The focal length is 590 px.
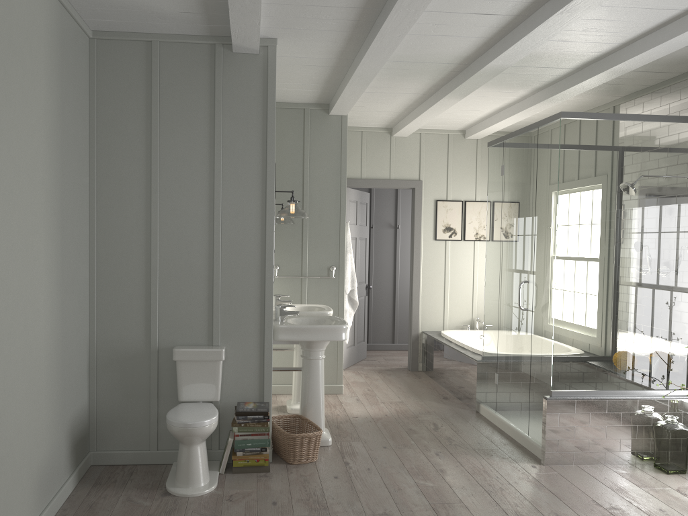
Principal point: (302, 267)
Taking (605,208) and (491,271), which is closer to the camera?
(605,208)

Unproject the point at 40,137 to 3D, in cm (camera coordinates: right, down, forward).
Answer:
(-128, -64, 291)

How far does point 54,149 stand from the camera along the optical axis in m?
3.12

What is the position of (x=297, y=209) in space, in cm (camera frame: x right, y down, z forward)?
(-3, -38, 394)

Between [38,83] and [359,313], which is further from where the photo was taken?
[359,313]

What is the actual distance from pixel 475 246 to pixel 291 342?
3.38 metres

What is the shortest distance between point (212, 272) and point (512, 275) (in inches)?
92.5

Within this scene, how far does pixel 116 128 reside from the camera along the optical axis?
12.4ft

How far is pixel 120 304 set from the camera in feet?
12.6

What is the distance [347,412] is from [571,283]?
217 cm

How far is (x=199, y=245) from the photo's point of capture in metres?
3.86

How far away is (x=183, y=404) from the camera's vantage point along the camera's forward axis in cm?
376

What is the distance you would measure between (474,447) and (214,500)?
1986 mm

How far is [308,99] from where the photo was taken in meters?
5.47

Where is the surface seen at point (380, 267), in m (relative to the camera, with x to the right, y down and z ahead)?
(1.07, 0.00, 8.12)

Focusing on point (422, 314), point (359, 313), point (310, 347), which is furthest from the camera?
point (359, 313)

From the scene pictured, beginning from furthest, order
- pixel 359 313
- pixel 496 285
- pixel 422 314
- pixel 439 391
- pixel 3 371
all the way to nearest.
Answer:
1. pixel 359 313
2. pixel 422 314
3. pixel 439 391
4. pixel 496 285
5. pixel 3 371

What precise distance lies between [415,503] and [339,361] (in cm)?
244

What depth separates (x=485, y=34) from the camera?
145 inches

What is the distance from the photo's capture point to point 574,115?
3.92 m

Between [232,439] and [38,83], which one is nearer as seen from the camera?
[38,83]

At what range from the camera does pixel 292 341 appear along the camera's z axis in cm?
432

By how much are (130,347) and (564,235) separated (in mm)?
2962
